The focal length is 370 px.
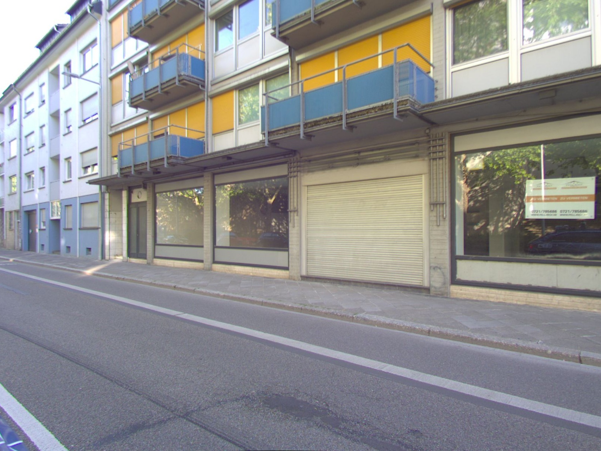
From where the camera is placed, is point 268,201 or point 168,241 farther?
point 268,201

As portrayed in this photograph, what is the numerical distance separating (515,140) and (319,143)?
434 cm

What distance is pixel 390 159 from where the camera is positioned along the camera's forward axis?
883 centimetres

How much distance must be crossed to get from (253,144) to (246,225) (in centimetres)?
974

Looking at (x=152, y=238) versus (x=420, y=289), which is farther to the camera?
(x=152, y=238)

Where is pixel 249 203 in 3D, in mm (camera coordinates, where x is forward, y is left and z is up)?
(19825, 2733, 1144)

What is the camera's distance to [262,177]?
1151cm

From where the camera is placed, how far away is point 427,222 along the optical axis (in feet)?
27.3

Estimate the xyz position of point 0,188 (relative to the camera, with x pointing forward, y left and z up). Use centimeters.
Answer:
(3282, 2736, 332)

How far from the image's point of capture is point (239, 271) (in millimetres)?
12061

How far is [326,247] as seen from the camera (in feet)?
32.8

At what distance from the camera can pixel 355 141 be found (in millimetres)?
9326

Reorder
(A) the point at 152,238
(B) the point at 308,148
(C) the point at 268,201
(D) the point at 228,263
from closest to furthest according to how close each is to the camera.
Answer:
(B) the point at 308,148 < (D) the point at 228,263 < (A) the point at 152,238 < (C) the point at 268,201

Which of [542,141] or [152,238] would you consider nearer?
[542,141]

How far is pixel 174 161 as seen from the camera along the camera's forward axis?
12.1 metres

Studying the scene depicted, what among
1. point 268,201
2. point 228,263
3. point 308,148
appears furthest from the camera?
point 268,201

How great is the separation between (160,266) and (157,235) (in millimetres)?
1344

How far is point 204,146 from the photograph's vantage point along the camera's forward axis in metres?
13.1

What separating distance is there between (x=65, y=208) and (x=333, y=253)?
1949cm

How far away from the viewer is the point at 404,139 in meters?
8.62

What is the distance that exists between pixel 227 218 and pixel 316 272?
15.6 feet

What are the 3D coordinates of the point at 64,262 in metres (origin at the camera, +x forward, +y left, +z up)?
(18.62, 12.10, -1.83)

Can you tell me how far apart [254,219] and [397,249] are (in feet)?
40.3
